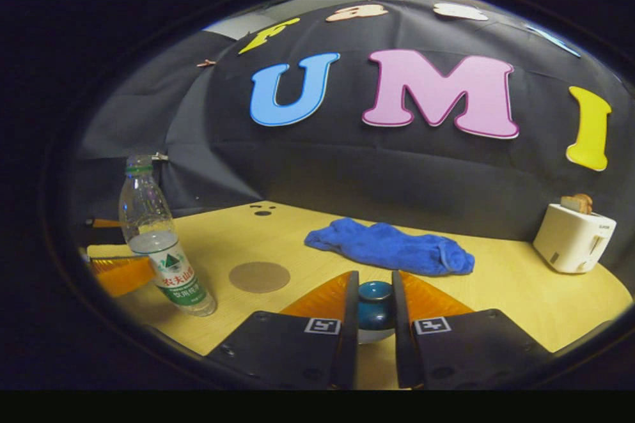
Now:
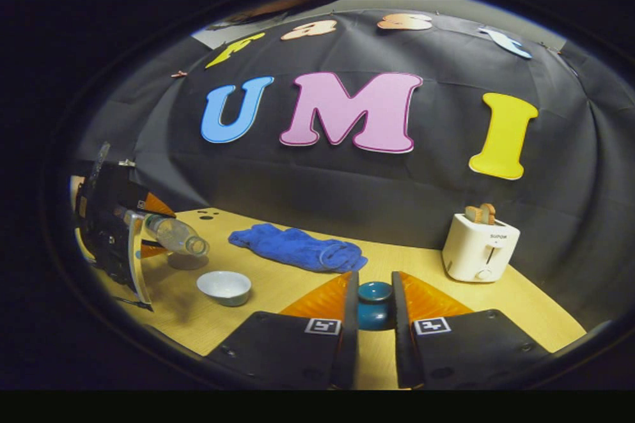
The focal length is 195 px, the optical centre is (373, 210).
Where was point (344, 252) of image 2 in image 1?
[455, 249]
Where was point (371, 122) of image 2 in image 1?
[473, 104]
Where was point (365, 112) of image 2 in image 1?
[464, 92]
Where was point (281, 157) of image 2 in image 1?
[363, 140]
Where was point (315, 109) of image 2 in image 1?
[405, 86]
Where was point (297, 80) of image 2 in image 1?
[373, 55]
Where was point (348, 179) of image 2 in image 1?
[448, 169]
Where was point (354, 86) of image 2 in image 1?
[445, 65]
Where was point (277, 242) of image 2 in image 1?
[371, 242]
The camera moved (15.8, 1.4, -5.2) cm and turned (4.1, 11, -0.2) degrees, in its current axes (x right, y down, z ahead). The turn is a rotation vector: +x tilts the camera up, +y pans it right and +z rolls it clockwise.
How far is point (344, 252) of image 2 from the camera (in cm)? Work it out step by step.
Same point in image 1: (455, 249)
Lens distortion: too large to triangulate
Depth by eye ≈ 41.7 cm
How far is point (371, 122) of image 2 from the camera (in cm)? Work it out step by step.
Same point in image 1: (473, 104)
Lens distortion: too large to triangulate
Depth by eye ≈ 44.1 cm
